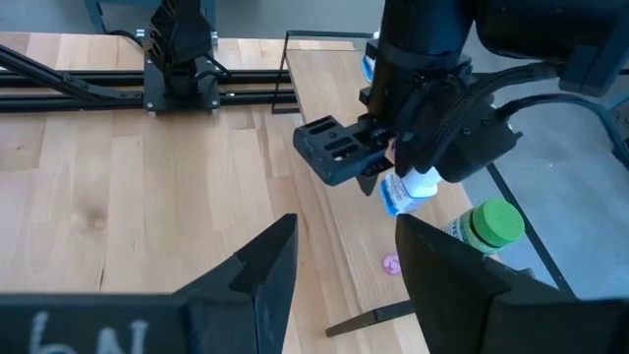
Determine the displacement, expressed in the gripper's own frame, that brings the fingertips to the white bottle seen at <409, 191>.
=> Right by 9.7 centimeters, then down by 8.9 centimeters, then forward by 23.6 centimeters
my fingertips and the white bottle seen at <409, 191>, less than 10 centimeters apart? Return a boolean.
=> False
